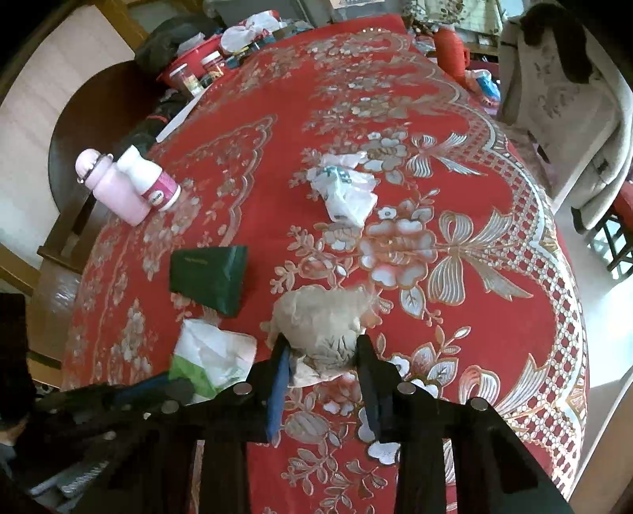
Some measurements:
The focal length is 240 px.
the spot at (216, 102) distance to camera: 50.1 centimeters
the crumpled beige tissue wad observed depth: 10.6 centimeters
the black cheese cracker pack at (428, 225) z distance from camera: Black cheese cracker pack not found
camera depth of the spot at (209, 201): 24.8 centimeters
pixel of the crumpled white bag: (344, 190)
